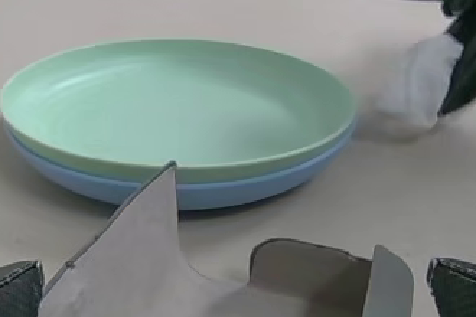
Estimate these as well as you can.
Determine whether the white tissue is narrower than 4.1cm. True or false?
True.

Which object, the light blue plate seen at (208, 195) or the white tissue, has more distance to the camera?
The white tissue.

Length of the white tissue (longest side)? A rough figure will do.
5cm.

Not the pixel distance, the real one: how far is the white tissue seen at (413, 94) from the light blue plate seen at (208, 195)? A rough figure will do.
15cm.

